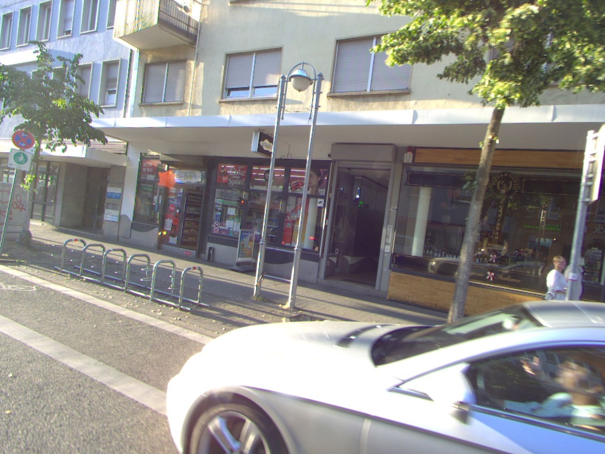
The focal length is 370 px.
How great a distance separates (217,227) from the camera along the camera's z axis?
12090 mm

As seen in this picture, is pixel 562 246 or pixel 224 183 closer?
pixel 224 183

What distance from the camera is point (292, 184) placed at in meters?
10.7

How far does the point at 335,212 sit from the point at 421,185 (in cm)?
292

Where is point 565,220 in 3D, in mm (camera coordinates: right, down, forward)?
(11184, -287, 15353)

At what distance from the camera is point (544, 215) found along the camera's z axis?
626 inches

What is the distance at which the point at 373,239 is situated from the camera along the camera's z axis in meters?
13.2

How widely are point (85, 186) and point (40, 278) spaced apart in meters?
11.3

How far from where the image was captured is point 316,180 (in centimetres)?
1031

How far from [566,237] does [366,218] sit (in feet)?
31.0

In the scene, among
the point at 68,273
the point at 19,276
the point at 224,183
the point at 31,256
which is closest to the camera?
the point at 19,276

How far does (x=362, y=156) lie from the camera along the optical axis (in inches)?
366

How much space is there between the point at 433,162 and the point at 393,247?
2153 mm

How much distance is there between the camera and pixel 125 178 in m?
14.5

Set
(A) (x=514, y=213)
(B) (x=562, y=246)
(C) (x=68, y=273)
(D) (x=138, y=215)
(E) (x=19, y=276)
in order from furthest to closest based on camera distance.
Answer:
(A) (x=514, y=213), (B) (x=562, y=246), (D) (x=138, y=215), (C) (x=68, y=273), (E) (x=19, y=276)

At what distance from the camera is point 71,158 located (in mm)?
14301

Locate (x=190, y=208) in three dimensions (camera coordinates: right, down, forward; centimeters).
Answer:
(-429, -67, 1457)

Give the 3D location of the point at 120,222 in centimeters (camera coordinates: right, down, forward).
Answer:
(-688, -17, 1447)

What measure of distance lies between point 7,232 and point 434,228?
13.5 m

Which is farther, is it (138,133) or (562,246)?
(562,246)

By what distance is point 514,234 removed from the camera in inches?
656

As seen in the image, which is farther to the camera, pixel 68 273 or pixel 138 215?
pixel 138 215

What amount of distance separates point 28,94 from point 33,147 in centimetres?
117
